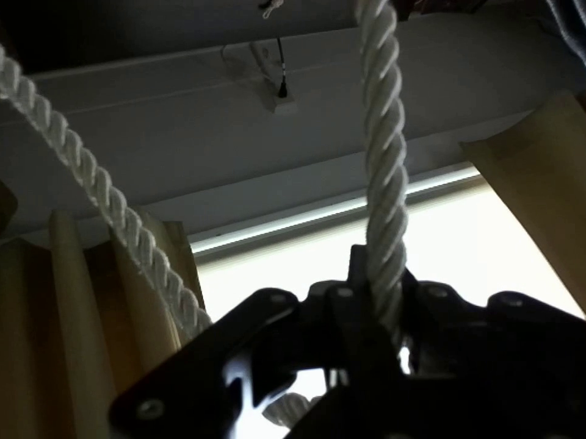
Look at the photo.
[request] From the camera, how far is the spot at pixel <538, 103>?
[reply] I'd say 1538 mm.
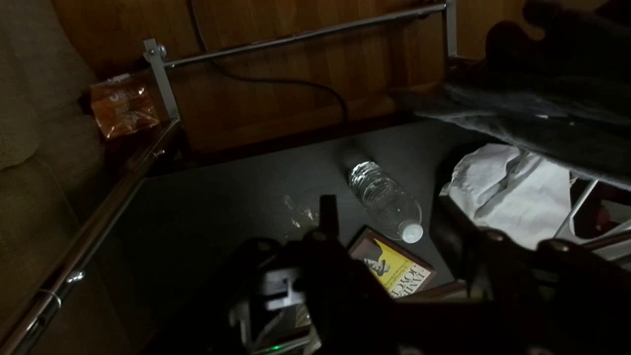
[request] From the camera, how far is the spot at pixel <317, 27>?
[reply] I'd say 919 mm.
